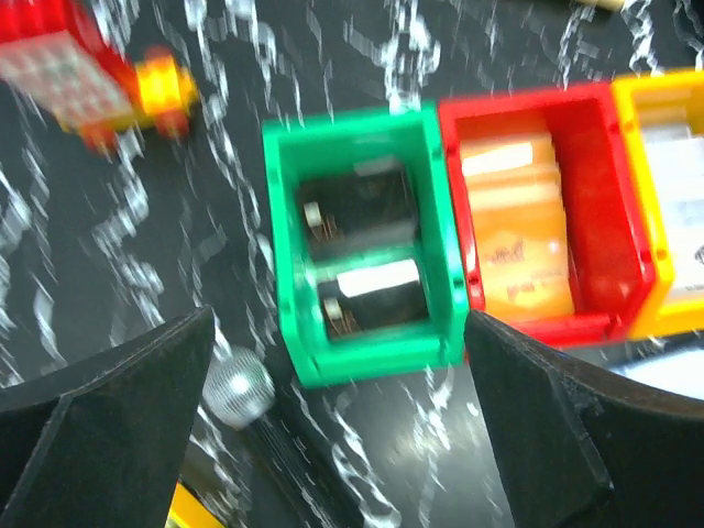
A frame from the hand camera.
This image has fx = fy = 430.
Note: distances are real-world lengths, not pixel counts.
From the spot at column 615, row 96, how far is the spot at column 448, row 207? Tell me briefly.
Close to 5.4 inches.

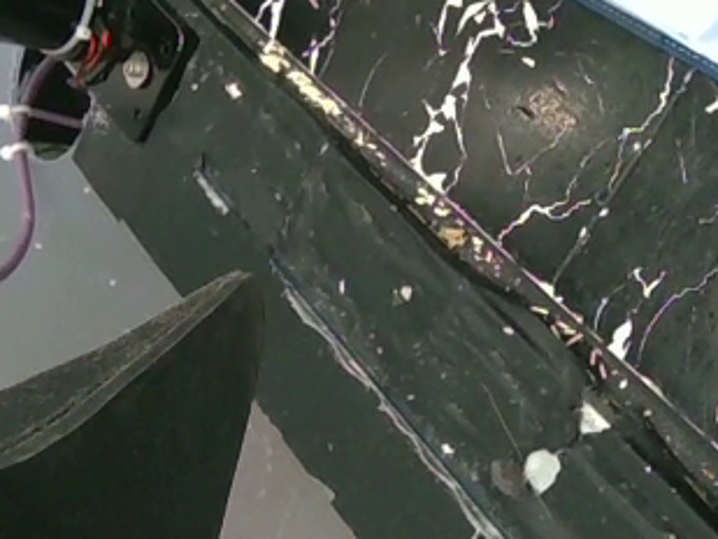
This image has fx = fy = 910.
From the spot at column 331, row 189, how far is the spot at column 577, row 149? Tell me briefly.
Close to 5.0 inches.

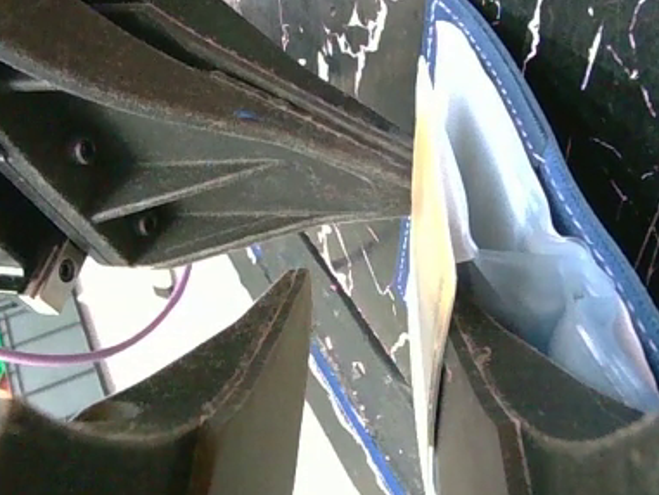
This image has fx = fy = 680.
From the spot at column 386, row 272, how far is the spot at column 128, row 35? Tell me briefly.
Close to 4.7 inches.

